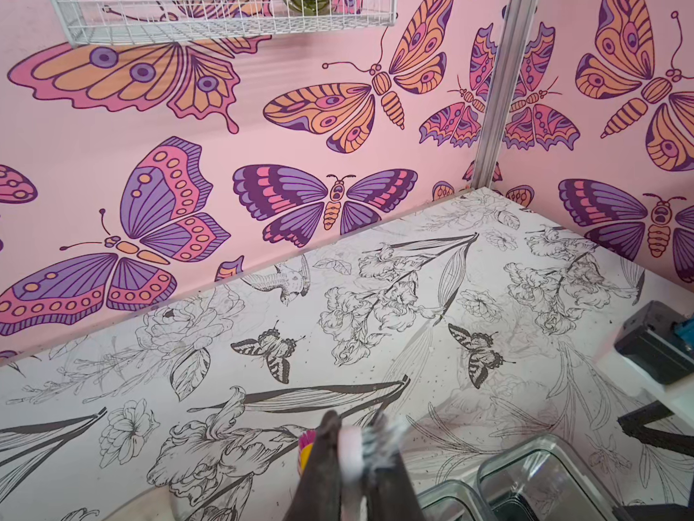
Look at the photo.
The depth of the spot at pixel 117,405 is 376 millimeters.
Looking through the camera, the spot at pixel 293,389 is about 385 millimeters away.
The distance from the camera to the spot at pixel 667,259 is 523 millimeters.
